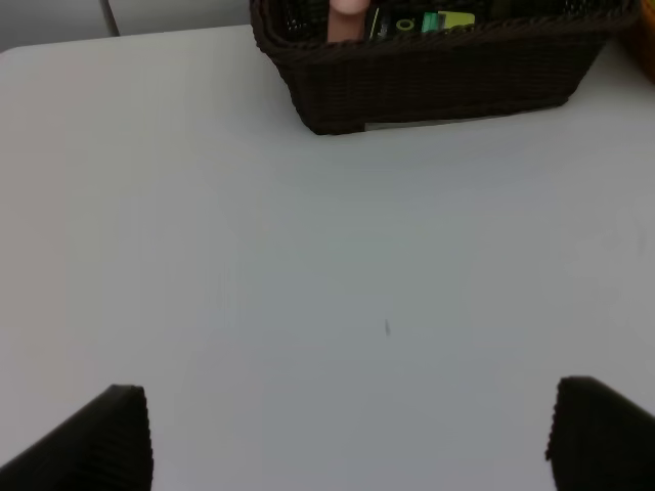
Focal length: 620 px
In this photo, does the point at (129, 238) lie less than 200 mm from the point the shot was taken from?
No
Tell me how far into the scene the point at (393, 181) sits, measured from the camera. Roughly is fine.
50 cm
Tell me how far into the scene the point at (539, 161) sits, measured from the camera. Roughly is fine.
51 cm
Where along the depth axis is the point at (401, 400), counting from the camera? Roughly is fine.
39 cm
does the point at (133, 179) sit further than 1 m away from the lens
No
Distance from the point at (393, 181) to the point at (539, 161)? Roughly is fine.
12 cm
